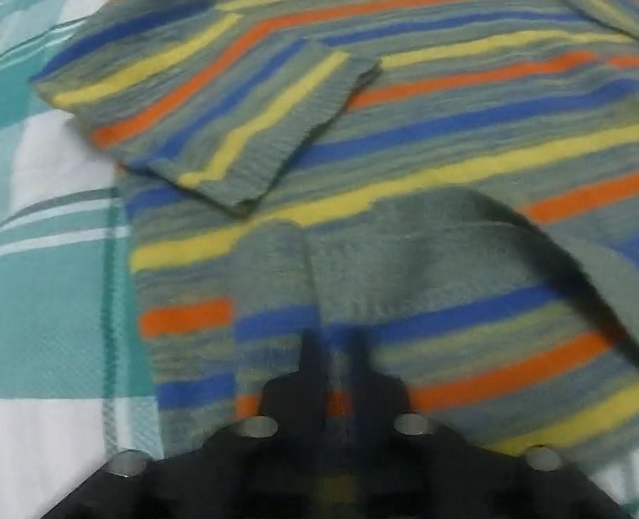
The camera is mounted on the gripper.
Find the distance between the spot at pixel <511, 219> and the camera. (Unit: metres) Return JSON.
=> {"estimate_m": 0.128}
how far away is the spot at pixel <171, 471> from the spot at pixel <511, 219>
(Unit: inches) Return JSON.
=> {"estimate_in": 4.7}
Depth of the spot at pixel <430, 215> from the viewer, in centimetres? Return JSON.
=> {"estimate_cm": 13.2}
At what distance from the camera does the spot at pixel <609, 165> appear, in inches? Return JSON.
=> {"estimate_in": 5.3}
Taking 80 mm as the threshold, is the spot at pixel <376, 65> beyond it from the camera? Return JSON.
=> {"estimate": true}
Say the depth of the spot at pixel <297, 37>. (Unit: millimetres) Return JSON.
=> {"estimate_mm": 178}
